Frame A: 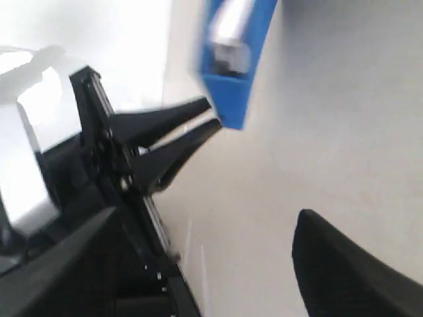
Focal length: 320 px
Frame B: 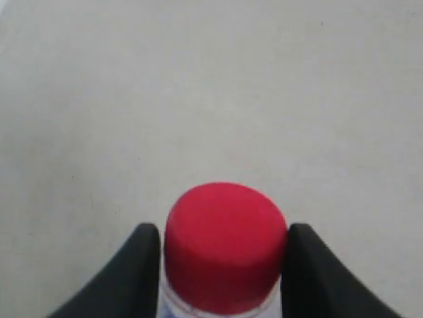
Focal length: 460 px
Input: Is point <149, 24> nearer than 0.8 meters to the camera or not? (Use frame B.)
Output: Yes.
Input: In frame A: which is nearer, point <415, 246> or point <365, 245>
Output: Point <415, 246>.
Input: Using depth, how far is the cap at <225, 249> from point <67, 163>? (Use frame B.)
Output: Approximately 0.465 meters.
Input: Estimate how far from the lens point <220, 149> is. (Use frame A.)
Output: Approximately 0.465 meters.
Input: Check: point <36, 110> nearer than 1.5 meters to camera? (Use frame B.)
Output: Yes.
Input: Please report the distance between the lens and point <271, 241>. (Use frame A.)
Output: Approximately 0.315 meters.
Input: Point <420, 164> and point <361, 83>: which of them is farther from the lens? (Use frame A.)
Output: Point <361, 83>.
